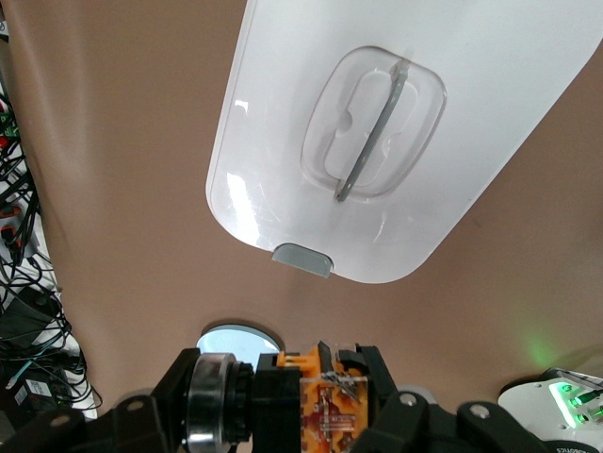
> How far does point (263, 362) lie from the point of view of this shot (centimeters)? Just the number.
14.0
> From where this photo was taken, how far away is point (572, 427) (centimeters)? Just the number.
71.5
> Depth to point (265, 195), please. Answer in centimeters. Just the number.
34.6
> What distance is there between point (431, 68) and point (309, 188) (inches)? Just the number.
5.4
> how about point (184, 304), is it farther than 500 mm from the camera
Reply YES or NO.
YES
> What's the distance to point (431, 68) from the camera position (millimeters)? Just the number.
264
